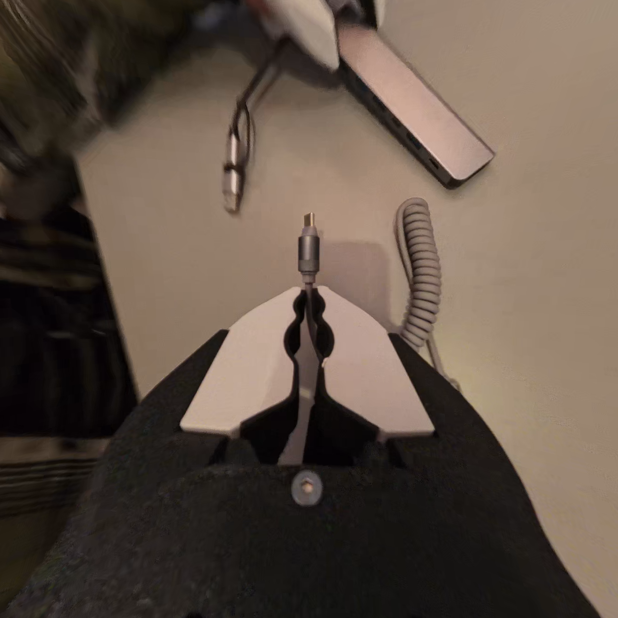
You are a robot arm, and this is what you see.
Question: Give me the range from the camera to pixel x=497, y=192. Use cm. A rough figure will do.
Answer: Pixel x=497, y=192 sits about 16 cm away.

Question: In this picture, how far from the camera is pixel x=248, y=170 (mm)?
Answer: It's roughly 212 mm from the lens.

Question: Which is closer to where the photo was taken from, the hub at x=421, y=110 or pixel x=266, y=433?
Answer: Pixel x=266, y=433, by the look of it.

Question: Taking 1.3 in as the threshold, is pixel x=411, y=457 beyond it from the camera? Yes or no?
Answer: yes

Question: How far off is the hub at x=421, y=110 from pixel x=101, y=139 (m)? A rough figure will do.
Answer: Just about 0.31 m.

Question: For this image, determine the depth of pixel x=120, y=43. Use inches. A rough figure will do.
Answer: About 8 in from the camera.

